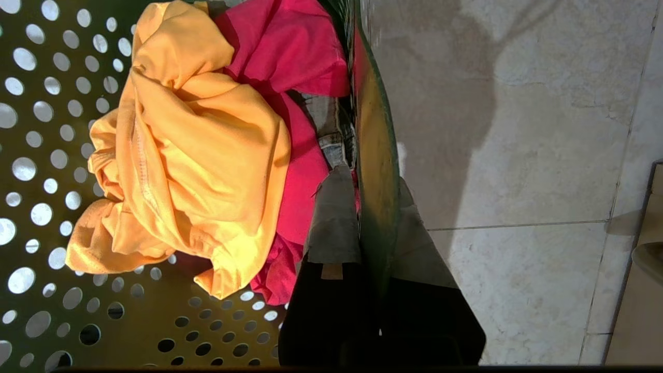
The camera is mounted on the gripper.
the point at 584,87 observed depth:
42.2 cm
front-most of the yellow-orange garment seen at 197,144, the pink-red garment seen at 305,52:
the yellow-orange garment
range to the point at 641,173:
45.7 cm
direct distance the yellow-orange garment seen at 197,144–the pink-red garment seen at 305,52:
13.7 cm
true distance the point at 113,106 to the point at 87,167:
6.9 cm
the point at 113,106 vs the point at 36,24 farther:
the point at 113,106
